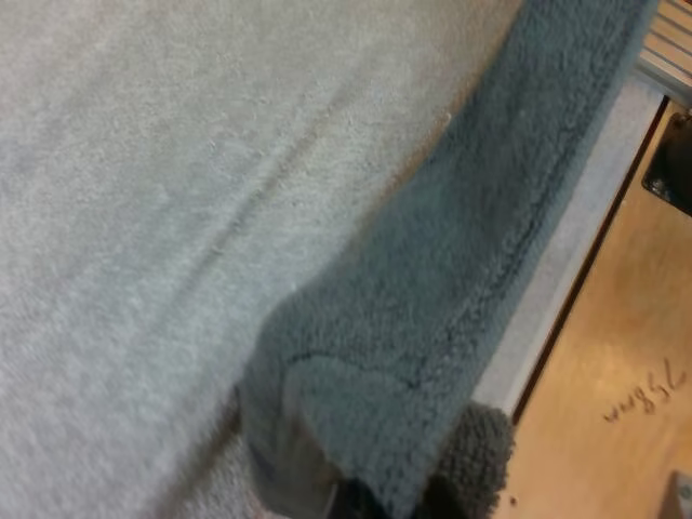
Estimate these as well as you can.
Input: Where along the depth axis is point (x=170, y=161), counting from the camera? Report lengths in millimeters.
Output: about 412 millimeters
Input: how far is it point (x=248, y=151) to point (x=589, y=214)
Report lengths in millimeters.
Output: about 236 millimeters
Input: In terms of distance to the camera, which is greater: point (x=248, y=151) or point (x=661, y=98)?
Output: point (x=661, y=98)
